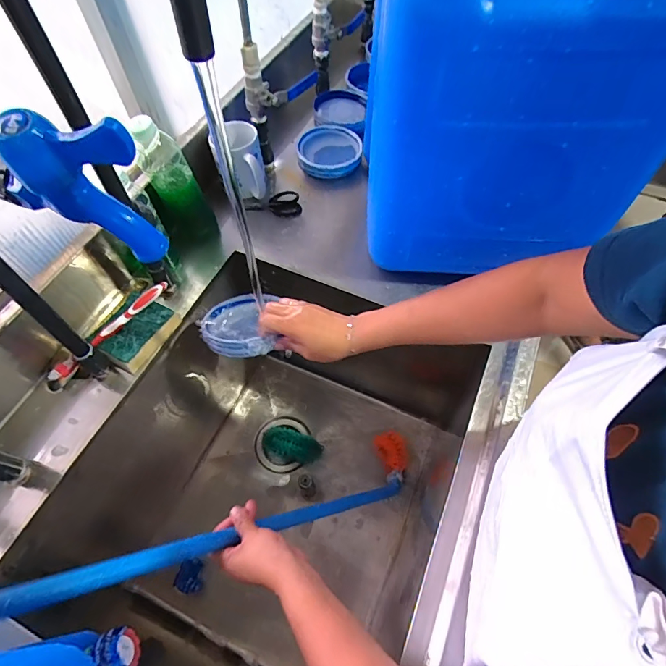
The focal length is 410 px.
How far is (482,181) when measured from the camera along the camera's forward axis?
18.27 inches

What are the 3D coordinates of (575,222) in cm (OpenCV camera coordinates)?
(30.7, -13.9, 51.8)

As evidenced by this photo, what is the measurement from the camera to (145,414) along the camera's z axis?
845 mm

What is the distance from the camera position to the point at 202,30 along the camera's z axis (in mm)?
246

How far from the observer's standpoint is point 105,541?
2.484ft

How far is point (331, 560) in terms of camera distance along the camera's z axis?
0.752 metres

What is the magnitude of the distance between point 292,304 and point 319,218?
241 mm

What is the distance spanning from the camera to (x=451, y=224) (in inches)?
20.53

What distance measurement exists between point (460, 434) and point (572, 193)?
520mm

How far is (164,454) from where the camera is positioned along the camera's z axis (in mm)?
861

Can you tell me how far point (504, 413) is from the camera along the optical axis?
0.526m

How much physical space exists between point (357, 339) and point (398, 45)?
0.294m

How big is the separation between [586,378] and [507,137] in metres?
0.266

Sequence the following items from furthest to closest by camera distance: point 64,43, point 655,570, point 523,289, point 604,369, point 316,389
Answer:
1. point 316,389
2. point 64,43
3. point 523,289
4. point 604,369
5. point 655,570

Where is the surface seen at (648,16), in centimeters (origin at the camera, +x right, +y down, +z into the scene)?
(25.7, -25.8, 33.5)

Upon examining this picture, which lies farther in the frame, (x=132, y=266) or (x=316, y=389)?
(x=316, y=389)

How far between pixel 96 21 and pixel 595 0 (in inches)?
23.74

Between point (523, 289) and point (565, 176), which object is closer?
point (523, 289)

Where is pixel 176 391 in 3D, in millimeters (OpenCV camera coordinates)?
(-333, 124, 876)

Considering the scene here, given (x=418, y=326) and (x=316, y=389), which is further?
(x=316, y=389)

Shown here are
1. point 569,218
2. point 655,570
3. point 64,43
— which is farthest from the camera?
point 64,43

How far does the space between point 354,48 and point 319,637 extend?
1156 millimetres

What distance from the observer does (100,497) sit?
30.51 inches
